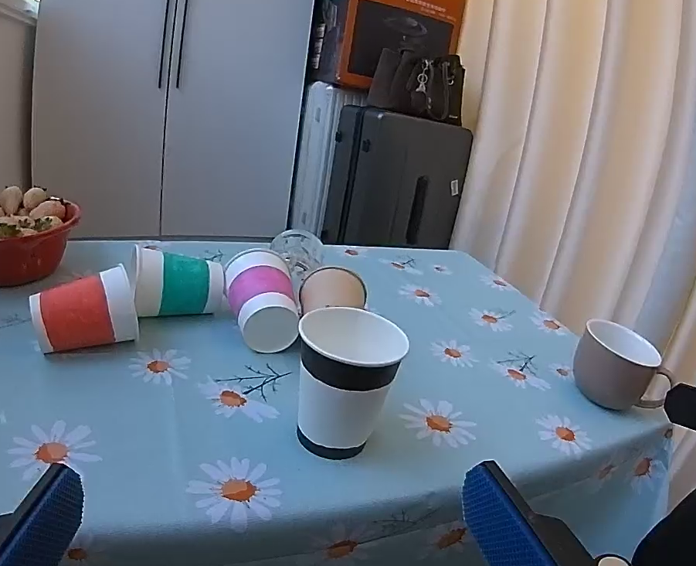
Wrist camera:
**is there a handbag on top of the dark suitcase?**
yes, a dark handbag is sitting on top of it.

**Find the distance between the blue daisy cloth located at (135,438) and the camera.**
The camera is 11.9 in from the blue daisy cloth located at (135,438).

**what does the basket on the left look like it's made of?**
red plastic

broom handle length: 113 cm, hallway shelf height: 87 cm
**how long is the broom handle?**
the broom handle is 113 cm long.

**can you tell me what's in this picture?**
a table with a light blue daisy-print cover holds several paper cups with colored bands, a mug and a red basket, with a cabinet, suitcases and curtains behind it.

